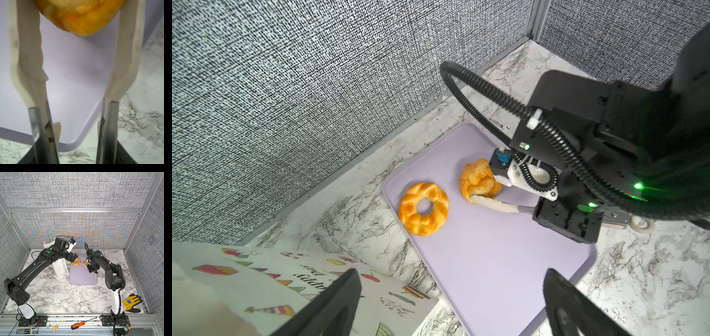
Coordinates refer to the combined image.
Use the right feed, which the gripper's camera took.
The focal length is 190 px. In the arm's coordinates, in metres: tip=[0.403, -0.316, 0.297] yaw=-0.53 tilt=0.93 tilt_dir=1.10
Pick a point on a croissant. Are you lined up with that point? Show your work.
Croissant: pixel (477, 180)
Spot straight below the gripper: (459, 274)
Error right in the image ≈ 0.042 m
Error up in the image ≈ 0.157 m
Image right, in the arm's axes = (cos(yaw), sin(yaw)) = (cos(-0.53), sin(-0.53)) = (0.863, -0.506)
Image up, in the arm's axes = (-sin(yaw), cos(yaw)) = (0.506, 0.863)
Move = error right × image right + error up × image up = 0.042 × (0.863, -0.506) + 0.157 × (0.506, 0.863) = (0.116, 0.114) m
Goal = tip + move = (0.403, -0.316) + (0.116, 0.114) = (0.519, -0.202) m
Length of the move = √(0.116² + 0.114²) = 0.163 m
Lined up (within 0.02 m)? 0.163 ≥ 0.02, so no
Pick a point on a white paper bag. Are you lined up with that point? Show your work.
White paper bag: pixel (259, 279)
Spot straight below the gripper: (459, 274)
Error right in the image ≈ -0.162 m
Error up in the image ≈ -0.001 m
Image right, in the arm's axes = (cos(yaw), sin(yaw)) = (cos(-0.53), sin(-0.53)) = (0.863, -0.506)
Image up, in the arm's axes = (-sin(yaw), cos(yaw)) = (0.506, 0.863)
Move = error right × image right + error up × image up = -0.162 × (0.863, -0.506) + (-0.001) × (0.506, 0.863) = (-0.140, 0.081) m
Goal = tip + move = (0.403, -0.316) + (-0.140, 0.081) = (0.263, -0.235) m
Length of the move = √((-0.140)² + 0.081²) = 0.162 m
Lined up (within 0.02 m)? 0.162 ≥ 0.02, so no
